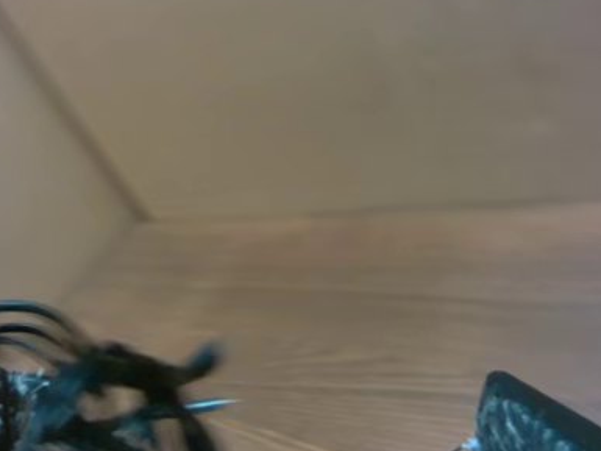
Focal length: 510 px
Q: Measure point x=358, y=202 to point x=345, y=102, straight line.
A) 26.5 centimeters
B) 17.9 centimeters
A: B)
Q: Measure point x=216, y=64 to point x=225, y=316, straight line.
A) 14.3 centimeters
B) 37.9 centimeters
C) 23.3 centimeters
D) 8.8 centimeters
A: B)
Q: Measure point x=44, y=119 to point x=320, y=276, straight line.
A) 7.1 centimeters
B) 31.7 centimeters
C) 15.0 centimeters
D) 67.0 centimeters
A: D)
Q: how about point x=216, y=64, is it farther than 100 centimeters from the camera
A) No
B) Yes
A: A)
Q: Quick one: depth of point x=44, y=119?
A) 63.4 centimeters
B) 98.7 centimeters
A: B)
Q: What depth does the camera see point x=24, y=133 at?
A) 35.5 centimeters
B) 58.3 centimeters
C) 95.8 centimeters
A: C)
